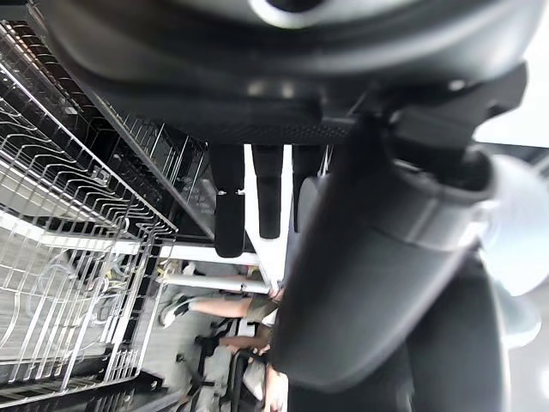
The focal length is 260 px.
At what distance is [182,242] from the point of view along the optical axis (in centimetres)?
66.9

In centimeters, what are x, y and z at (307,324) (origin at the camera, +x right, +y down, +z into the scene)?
(0.5, 2.4, 5.9)

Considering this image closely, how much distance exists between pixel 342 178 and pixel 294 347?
0.142ft

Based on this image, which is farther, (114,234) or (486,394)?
(114,234)

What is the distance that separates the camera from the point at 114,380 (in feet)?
1.555

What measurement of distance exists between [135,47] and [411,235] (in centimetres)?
5.5

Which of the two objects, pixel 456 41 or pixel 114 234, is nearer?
pixel 456 41

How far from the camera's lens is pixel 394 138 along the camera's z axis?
0.046m

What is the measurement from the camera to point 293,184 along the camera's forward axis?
13.7cm

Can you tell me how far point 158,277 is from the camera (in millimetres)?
627

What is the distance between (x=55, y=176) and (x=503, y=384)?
570 millimetres

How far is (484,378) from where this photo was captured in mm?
61

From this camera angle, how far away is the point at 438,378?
61 mm

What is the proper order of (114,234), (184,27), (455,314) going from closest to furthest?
1. (184,27)
2. (455,314)
3. (114,234)

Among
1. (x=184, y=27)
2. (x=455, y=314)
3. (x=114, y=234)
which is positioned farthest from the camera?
(x=114, y=234)

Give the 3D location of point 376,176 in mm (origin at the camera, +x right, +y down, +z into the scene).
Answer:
(15, -7, 44)

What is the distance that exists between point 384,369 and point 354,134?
6.0cm

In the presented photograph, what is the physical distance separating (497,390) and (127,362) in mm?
650

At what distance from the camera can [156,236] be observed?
640 mm

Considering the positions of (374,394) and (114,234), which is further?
(114,234)

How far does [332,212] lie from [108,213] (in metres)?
0.606

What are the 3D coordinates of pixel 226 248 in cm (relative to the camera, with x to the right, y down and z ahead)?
(-3.7, 1.8, 15.5)

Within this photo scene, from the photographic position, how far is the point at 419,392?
63mm
